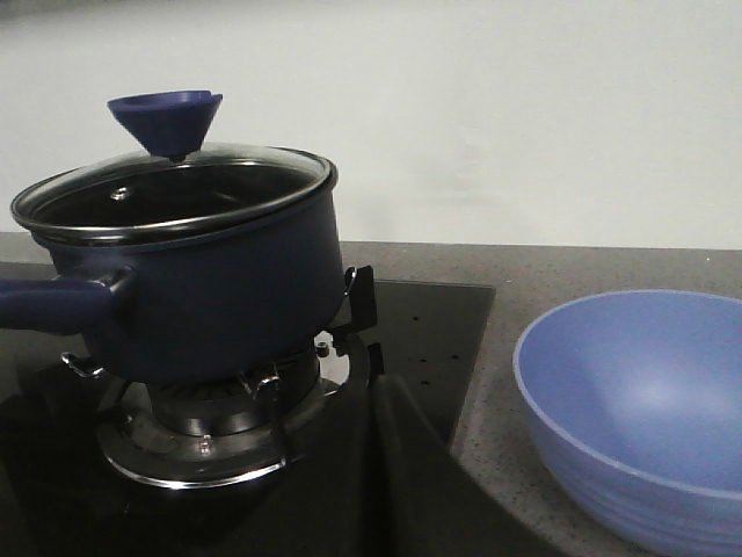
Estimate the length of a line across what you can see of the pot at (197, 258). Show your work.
True size ~ 16.3 cm
Edges: (172, 93), (172, 381)
Size in the image = 381 - 93 = 288 px
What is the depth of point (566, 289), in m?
0.484
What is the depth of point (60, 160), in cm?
70.9
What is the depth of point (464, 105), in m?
0.545
